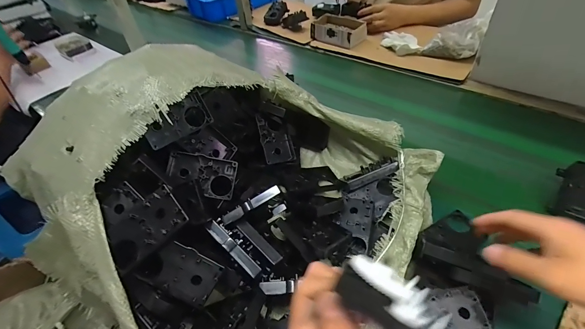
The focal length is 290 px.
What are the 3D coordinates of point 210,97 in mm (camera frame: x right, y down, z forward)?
(-137, -111, 479)

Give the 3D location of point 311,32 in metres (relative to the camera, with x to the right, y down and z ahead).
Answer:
(0.072, -0.514, 1.116)

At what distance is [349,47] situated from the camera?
1.021m

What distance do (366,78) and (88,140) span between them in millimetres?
883

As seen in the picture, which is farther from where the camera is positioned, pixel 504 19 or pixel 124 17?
pixel 124 17

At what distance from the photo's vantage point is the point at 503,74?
2.653ft

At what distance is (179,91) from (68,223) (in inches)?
8.87

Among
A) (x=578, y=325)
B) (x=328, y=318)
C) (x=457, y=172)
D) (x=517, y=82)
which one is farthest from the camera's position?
(x=517, y=82)

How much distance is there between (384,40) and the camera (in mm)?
1011

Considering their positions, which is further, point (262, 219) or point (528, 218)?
point (262, 219)

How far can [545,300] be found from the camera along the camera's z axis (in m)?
0.381

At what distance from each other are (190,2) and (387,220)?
5.449 feet

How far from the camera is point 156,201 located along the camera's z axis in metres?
0.352

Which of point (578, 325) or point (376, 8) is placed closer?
point (578, 325)

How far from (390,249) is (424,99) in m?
0.671

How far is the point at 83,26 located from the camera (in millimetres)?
1707

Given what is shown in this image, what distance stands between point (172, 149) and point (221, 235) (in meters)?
0.157

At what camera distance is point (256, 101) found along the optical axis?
1.873 feet

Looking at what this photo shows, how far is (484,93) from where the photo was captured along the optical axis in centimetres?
76.5

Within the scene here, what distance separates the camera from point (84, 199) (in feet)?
1.185

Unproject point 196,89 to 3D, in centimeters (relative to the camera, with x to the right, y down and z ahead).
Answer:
(-15.3, -12.0, 45.8)

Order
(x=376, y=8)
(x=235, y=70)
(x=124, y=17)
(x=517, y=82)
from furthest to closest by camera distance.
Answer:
(x=376, y=8) → (x=124, y=17) → (x=517, y=82) → (x=235, y=70)

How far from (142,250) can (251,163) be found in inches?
10.41
